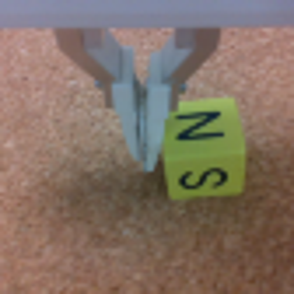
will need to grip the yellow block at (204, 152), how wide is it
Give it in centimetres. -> 3.2 cm.
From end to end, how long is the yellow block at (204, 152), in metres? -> 0.045 m.
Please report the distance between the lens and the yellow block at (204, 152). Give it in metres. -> 0.156 m.
